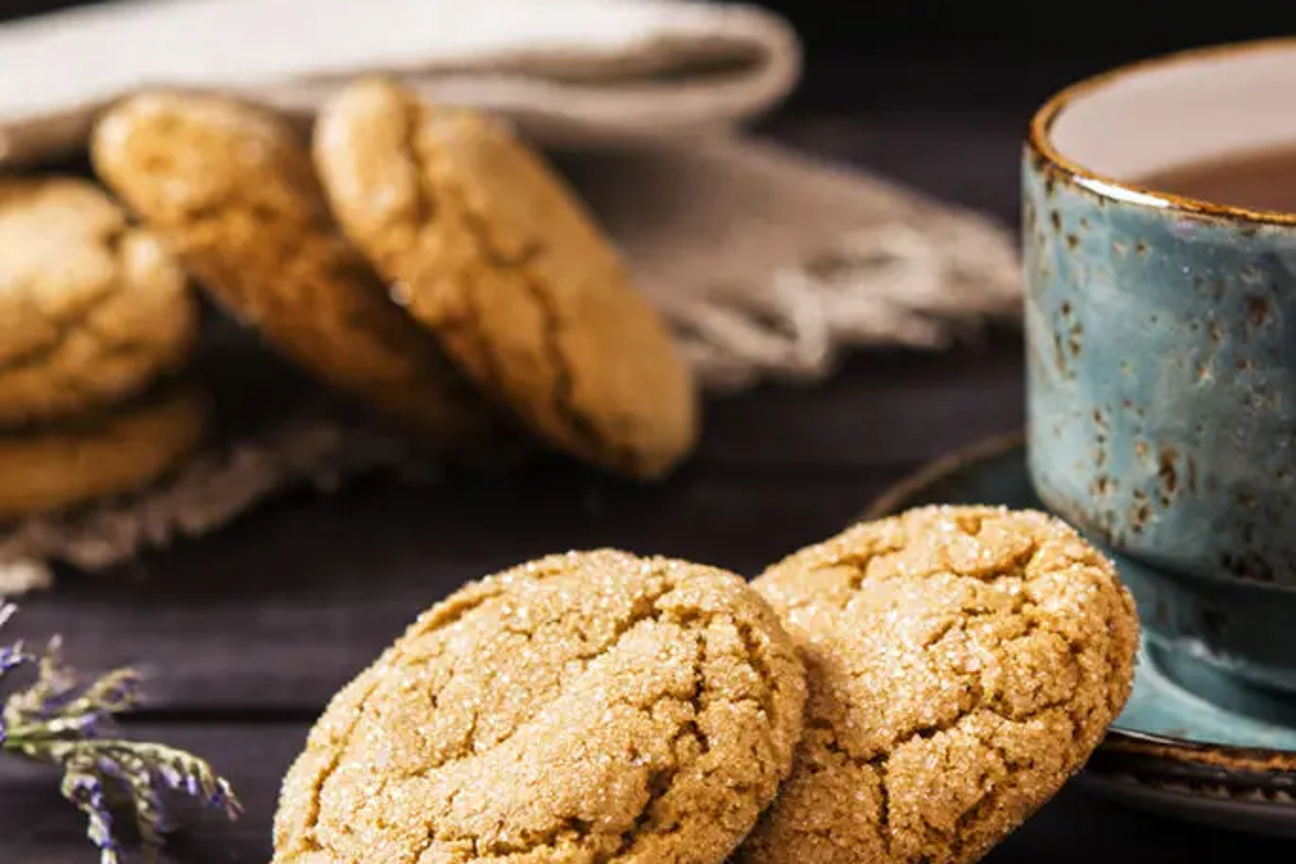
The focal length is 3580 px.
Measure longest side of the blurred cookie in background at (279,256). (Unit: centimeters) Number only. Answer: 6.4
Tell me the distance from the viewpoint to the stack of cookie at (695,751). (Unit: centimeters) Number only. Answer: 32.9
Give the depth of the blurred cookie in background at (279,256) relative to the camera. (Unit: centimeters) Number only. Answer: 46.7
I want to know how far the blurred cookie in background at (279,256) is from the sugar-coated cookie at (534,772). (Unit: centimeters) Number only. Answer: 15.7
